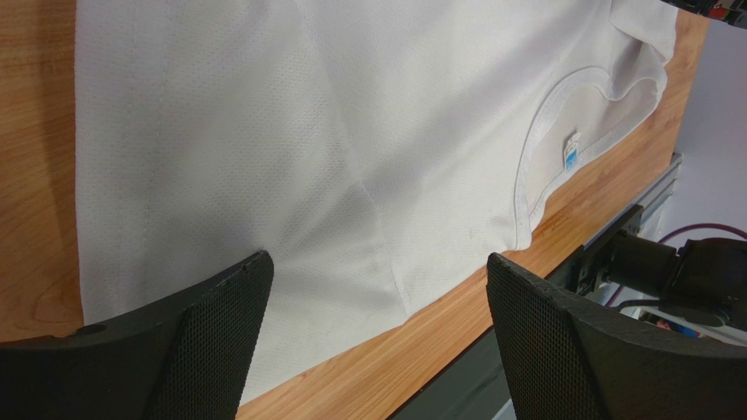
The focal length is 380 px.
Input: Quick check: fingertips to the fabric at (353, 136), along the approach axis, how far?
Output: 0.048 metres
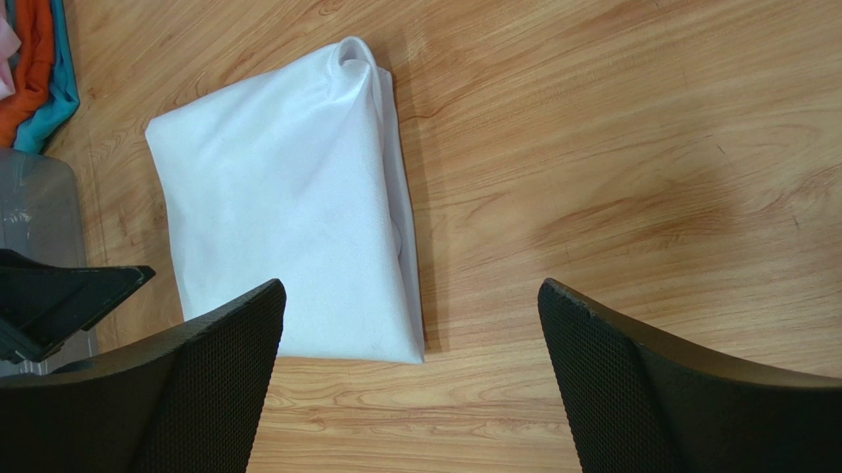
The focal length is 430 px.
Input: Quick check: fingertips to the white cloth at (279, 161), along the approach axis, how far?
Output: 0.148 metres
